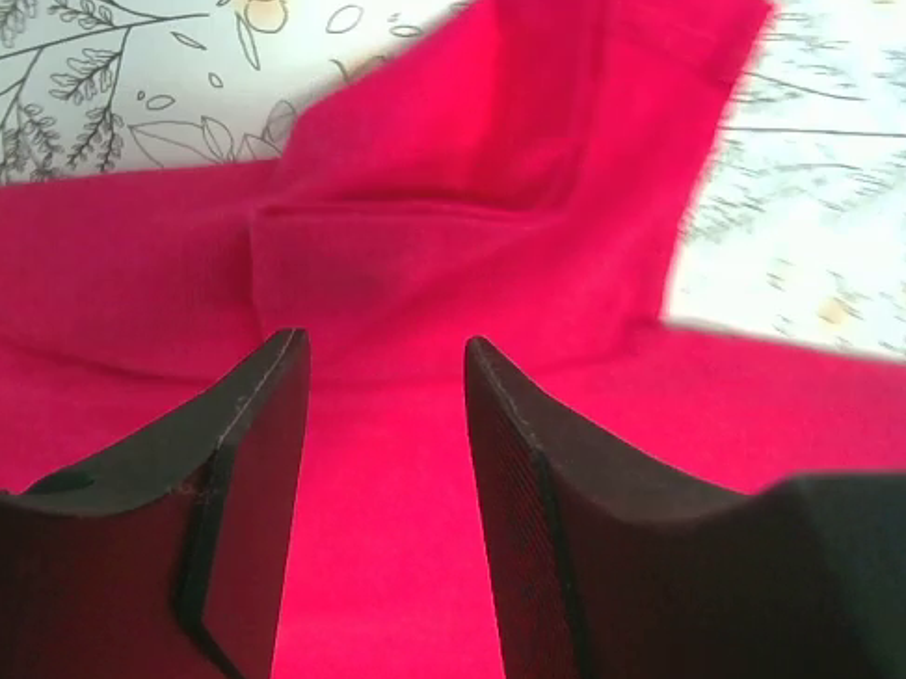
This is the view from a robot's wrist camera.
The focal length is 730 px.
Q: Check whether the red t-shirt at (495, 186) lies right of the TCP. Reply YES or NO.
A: YES
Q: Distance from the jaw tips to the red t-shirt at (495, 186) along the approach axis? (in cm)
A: 5.7
